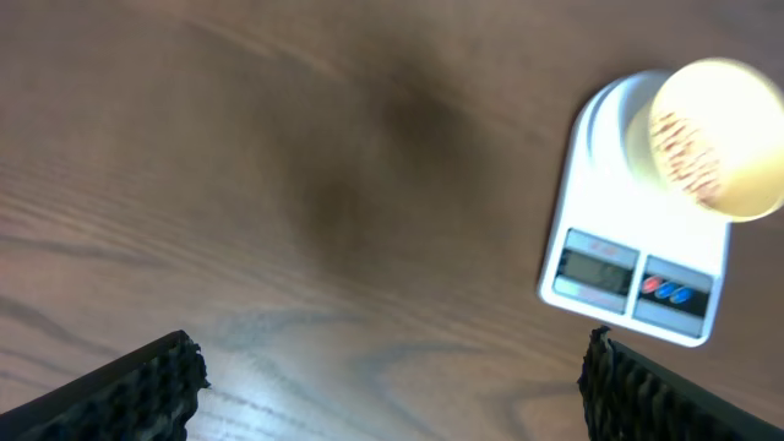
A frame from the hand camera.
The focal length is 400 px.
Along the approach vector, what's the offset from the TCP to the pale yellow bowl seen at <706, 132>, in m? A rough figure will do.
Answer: 0.25 meters
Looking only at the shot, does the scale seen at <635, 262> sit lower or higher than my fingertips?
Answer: Higher
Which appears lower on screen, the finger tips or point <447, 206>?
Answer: The finger tips
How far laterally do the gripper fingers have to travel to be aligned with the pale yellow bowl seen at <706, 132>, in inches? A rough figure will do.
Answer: Right by 10 inches
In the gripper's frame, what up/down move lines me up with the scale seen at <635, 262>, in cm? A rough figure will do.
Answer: Down by 10 centimeters
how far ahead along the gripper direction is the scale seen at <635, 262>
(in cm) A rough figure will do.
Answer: 20 centimeters
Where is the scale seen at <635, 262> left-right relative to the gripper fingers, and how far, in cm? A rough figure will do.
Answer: Right by 20 centimeters
